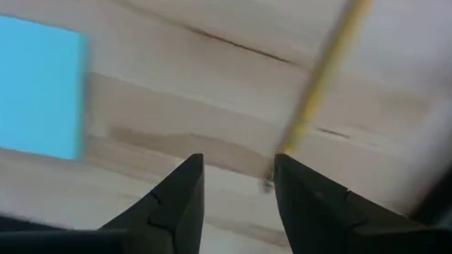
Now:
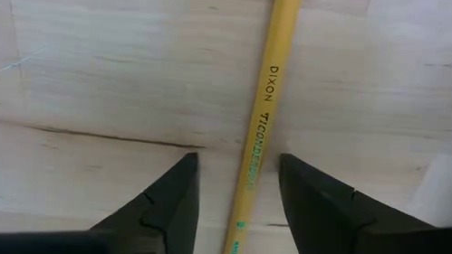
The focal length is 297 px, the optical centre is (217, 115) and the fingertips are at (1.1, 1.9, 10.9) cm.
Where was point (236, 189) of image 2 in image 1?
[305, 98]
